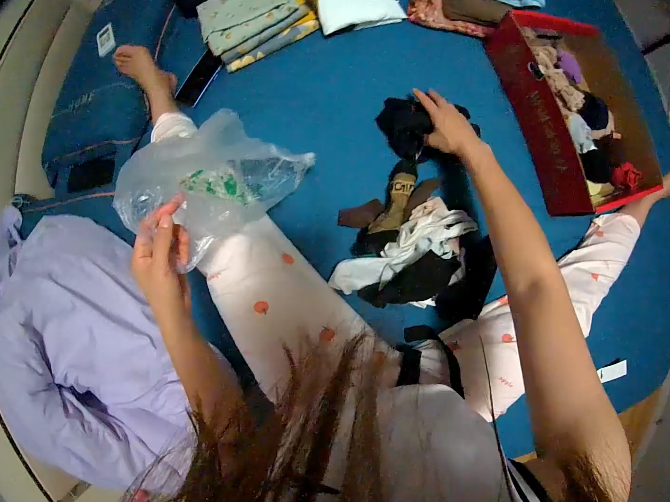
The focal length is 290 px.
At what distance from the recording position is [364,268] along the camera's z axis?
505 millimetres

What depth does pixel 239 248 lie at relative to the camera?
41.9 cm

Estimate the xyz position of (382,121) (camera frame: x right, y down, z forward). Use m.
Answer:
(0.082, -0.239, 0.493)

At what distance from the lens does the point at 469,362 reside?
43.3 cm

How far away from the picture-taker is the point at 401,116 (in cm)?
48.0

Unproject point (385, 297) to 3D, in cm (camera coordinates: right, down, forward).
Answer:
(8.7, 8.0, 48.8)

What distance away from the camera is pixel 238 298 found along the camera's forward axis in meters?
0.418

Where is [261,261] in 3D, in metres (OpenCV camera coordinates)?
(-0.115, 0.015, 0.440)

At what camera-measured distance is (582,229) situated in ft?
1.501

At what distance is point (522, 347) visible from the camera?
24.3 centimetres

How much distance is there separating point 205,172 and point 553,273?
540 millimetres

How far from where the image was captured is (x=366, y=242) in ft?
1.649

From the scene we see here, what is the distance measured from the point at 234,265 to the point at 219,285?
42 millimetres

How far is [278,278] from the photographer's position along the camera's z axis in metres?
0.444
